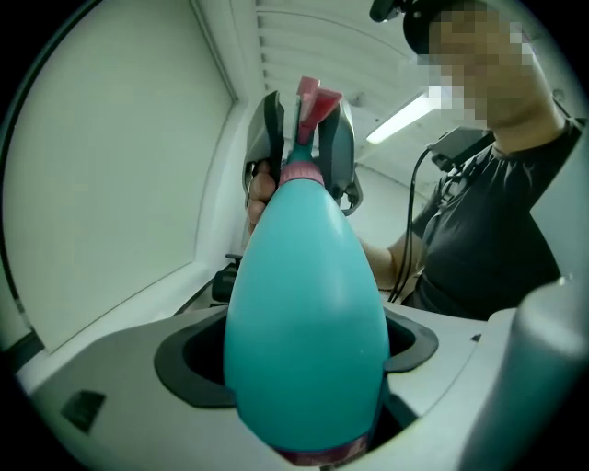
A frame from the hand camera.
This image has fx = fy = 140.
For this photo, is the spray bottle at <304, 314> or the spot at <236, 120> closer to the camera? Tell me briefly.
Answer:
The spray bottle at <304, 314> is closer.
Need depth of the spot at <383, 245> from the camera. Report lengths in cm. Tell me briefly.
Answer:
Its depth is about 297cm.
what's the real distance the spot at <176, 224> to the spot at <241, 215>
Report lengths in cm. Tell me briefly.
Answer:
Around 140cm, point to point.
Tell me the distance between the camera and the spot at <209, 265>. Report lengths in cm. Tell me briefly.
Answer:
It's about 169cm away.
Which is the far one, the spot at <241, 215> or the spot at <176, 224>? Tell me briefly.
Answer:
The spot at <241, 215> is further.
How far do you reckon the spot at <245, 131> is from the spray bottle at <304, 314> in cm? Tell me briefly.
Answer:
The distance is about 231cm.
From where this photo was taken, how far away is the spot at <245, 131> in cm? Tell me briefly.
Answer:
Roughly 162cm.
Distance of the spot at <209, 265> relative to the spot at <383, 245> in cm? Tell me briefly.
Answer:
Roughly 346cm in a straight line.
